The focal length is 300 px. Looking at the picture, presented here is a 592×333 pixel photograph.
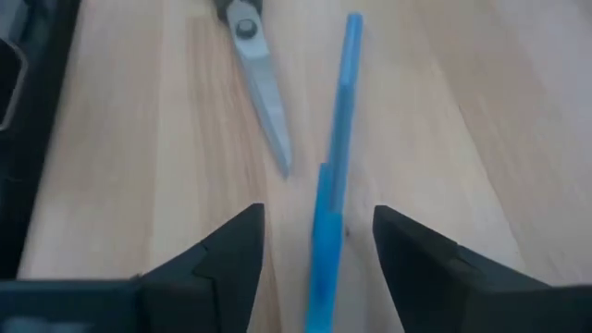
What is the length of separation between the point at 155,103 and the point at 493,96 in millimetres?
166

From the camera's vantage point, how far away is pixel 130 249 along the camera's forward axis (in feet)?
0.395

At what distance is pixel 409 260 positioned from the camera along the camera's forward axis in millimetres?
78

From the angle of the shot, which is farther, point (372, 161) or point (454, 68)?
point (454, 68)

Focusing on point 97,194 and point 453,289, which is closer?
point 453,289

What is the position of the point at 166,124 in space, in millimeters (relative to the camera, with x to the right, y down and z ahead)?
(-63, -20, 144)

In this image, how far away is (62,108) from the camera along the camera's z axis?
14.8cm

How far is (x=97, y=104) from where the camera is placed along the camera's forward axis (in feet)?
0.489

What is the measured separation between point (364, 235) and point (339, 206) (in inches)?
0.61

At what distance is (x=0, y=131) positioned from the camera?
118 millimetres

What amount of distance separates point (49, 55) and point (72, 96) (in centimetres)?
2.4

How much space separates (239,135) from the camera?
141 mm

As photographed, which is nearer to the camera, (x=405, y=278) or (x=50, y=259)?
(x=405, y=278)

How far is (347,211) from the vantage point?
4.91 inches

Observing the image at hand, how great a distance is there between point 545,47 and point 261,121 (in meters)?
0.156

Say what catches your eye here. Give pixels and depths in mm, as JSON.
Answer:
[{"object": "blue pen", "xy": [330, 185], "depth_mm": 124}]

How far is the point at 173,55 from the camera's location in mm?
160

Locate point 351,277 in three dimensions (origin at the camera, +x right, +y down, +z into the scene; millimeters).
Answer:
(21, 42, 114)
